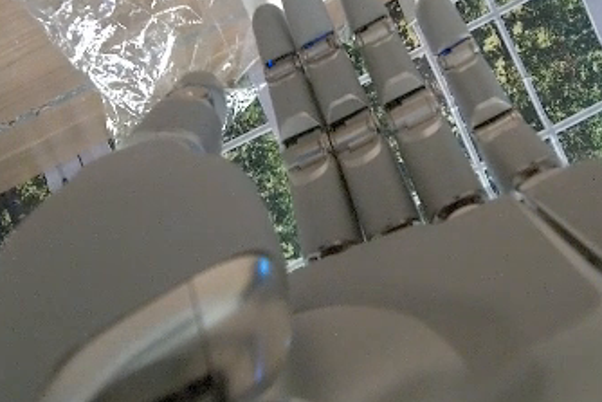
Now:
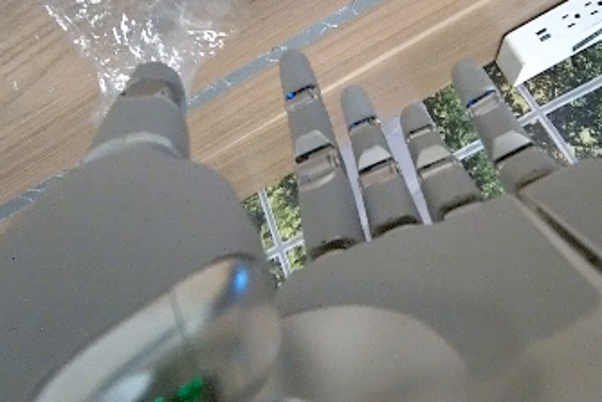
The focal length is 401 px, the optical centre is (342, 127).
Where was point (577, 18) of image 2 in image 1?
out of view
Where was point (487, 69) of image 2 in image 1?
[390, 4]
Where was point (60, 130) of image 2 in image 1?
[11, 97]
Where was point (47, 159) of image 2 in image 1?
out of view
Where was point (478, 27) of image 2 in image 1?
out of view
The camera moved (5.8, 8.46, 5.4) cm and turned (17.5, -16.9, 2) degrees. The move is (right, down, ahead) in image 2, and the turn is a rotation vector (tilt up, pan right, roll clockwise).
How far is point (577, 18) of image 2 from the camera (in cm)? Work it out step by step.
In image 1: out of view, so can't triangulate
Depth ≈ 48.6 cm
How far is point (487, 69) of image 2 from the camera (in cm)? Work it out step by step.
In image 1: (390, 4)
Lens distortion: small, but non-square pixels can throw off triangulation
Depth ≈ 57.0 cm
